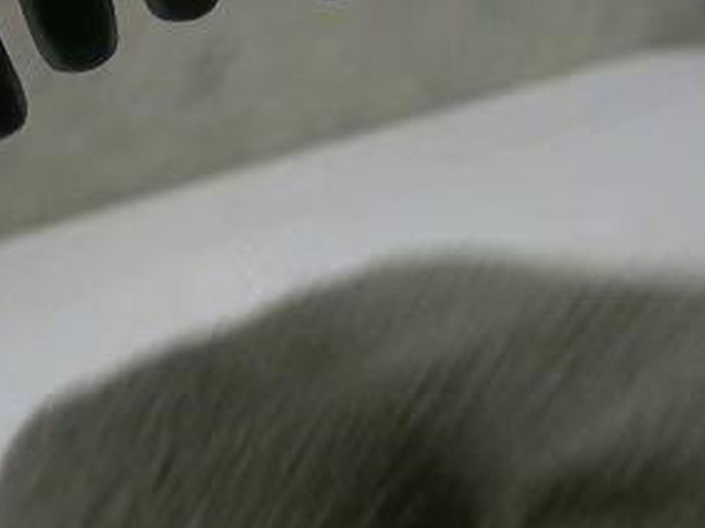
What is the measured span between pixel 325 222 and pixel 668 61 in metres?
0.47

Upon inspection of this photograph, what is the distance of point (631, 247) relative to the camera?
0.41 metres

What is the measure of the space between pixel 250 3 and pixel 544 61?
0.914ft

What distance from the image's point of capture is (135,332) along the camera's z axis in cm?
42.7

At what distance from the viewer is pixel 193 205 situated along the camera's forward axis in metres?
0.63

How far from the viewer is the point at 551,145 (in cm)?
62.3

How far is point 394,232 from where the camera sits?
488 millimetres

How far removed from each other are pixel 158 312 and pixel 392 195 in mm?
169

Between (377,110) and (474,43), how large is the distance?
4.20 inches

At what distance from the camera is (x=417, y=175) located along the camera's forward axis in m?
0.60

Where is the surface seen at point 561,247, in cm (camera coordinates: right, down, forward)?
(9.1, -0.7, 42.6)

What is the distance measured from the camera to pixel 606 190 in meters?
0.51

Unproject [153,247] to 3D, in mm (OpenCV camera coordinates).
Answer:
(-110, -8, 547)

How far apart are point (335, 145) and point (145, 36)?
0.16m

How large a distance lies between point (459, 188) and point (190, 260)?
15.5cm

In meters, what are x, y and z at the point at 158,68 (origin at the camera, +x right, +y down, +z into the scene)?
(-0.128, -0.128, 0.666)

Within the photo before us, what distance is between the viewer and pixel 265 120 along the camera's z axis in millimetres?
715

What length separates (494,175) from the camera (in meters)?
0.56
